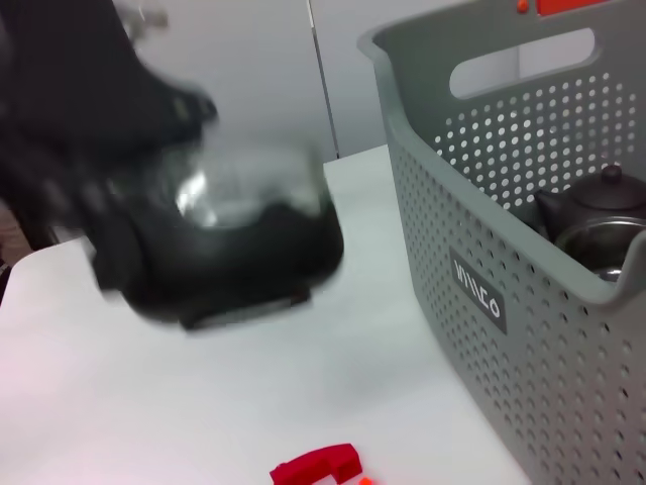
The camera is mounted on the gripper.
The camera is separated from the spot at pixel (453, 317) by 347 millimetres.
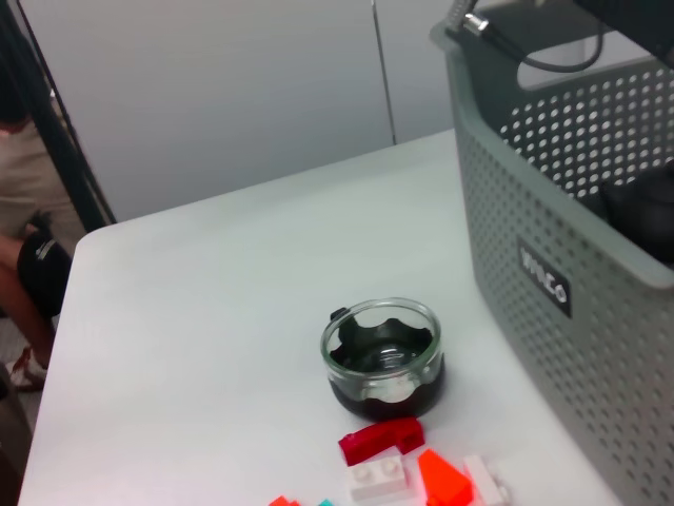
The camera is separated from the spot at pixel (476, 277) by 472 millimetres.
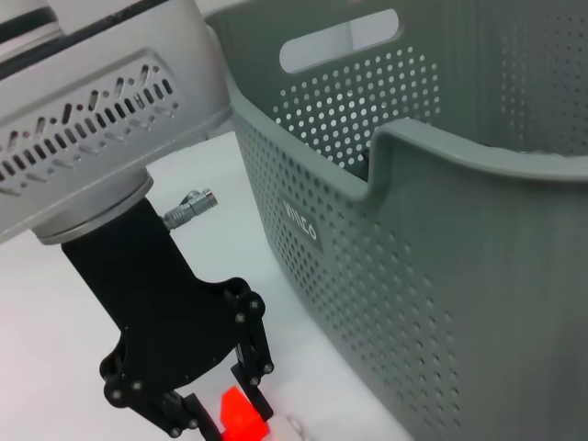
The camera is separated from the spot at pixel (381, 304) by 254 millimetres.
